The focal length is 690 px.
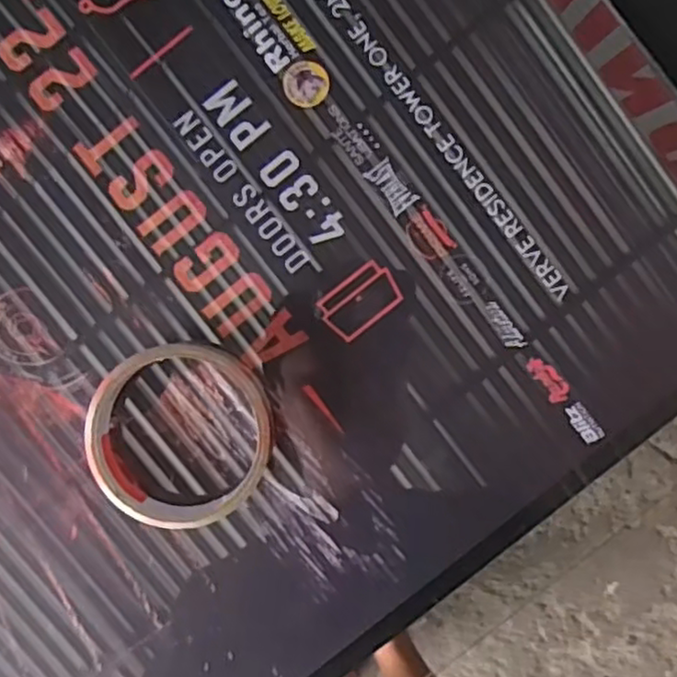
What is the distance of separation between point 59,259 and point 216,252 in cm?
8.0

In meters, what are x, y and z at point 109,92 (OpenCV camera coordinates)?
(-0.116, -0.125, 0.348)

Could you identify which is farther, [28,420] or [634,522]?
[634,522]

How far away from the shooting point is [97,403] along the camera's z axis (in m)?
0.33

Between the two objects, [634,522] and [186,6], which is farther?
[634,522]

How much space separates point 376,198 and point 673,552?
0.99 m

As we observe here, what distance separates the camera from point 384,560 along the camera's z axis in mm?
348

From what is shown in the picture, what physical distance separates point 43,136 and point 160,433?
16.1cm

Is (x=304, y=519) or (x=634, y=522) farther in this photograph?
(x=634, y=522)

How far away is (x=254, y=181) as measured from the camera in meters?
0.34

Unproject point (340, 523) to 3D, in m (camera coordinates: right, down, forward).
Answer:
(0.001, 0.093, 0.347)

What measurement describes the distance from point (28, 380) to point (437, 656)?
94.0 centimetres

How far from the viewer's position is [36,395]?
0.35 metres

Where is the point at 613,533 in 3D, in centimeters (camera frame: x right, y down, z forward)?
(42.5, 30.3, 108.0)

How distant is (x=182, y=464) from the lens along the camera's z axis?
0.35m

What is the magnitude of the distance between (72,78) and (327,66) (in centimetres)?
12.9

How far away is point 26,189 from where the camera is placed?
34.6 centimetres

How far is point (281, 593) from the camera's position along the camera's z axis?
35.1 centimetres

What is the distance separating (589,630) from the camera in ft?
3.62

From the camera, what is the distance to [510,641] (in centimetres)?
108.9

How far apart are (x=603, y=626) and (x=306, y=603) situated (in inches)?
36.50
